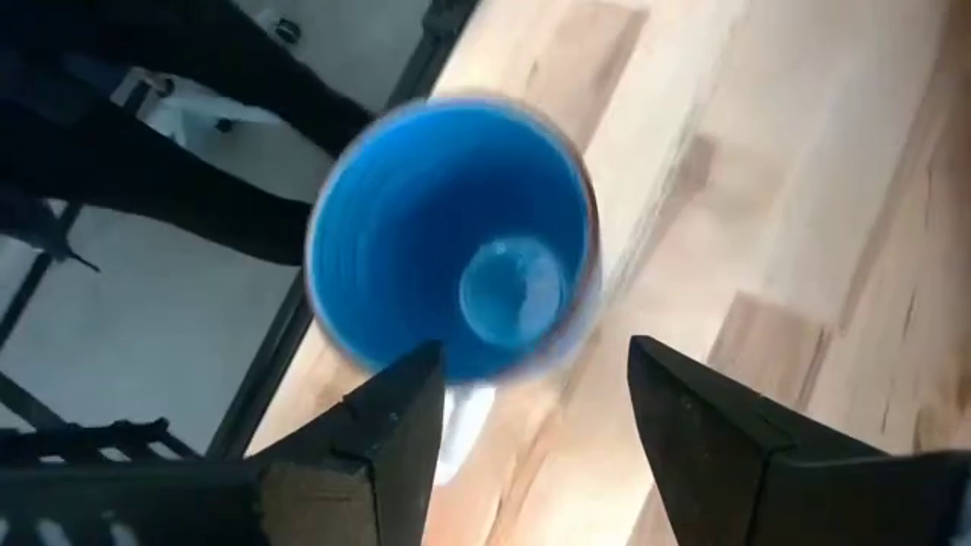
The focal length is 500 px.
(1) How much farther forward along the gripper's axis is the blue mug near (452, 235) than the fingertips?
Solution: Roughly 107 mm.
(2) Is the blue mug near (452, 235) to the gripper's left or to its right?
Solution: For the blue mug near (452, 235), it's left.
